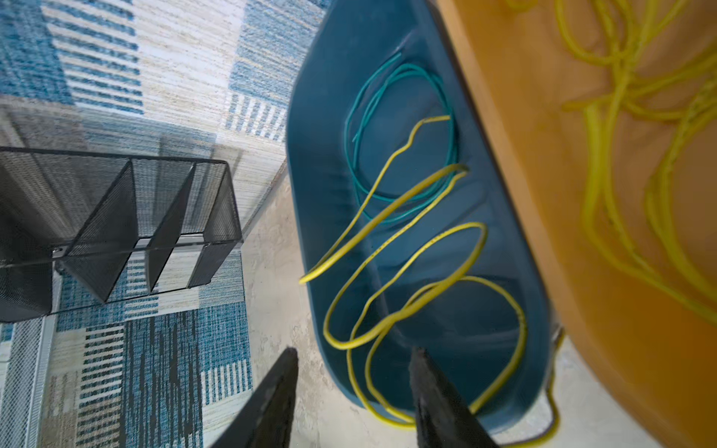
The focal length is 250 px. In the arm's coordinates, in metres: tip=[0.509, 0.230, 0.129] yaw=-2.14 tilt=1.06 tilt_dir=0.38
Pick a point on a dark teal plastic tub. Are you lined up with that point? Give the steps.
Dark teal plastic tub: pixel (464, 327)
Going straight down, the gripper lands at: (490, 315)
Error right in the picture ≈ -0.017 m
Error up in the picture ≈ -0.010 m
Picture right, in the arm's axes = (cos(yaw), sin(yaw)) = (cos(-2.14), sin(-2.14)) = (-0.539, -0.842)
Picture up, in the arm's axes = (-sin(yaw), cos(yaw)) = (0.842, -0.539)
Move = error right × picture right + error up × picture up = -0.017 × (-0.539, -0.842) + (-0.010) × (0.842, -0.539) = (0.001, 0.020) m
Goal = tip + move = (0.509, 0.230) + (0.001, 0.020) = (0.510, 0.250) m
Length of the move = √(0.001² + 0.020²) = 0.02002 m
Lined up (within 0.02 m)? 0.02002 ≥ 0.02, so no
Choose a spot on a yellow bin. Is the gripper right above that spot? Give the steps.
Yellow bin: pixel (646, 344)
Going straight down, the gripper lands at: (490, 315)
Error right in the picture ≈ 0.068 m
Error up in the picture ≈ 0.016 m (measured in the arm's xy plane; from this camera angle, the point appears below the landing spot)
Picture right, in the arm's axes = (cos(yaw), sin(yaw)) = (cos(-2.14), sin(-2.14)) = (-0.539, -0.842)
Picture up, in the arm's axes = (-sin(yaw), cos(yaw)) = (0.842, -0.539)
Move = error right × picture right + error up × picture up = 0.068 × (-0.539, -0.842) + 0.016 × (0.842, -0.539) = (-0.023, -0.066) m
Goal = tip + move = (0.509, 0.230) + (-0.023, -0.066) = (0.486, 0.164) m
Length of the move = √((-0.023)² + (-0.066)²) = 0.070 m
Lined up (within 0.02 m)? 0.070 ≥ 0.02, so no
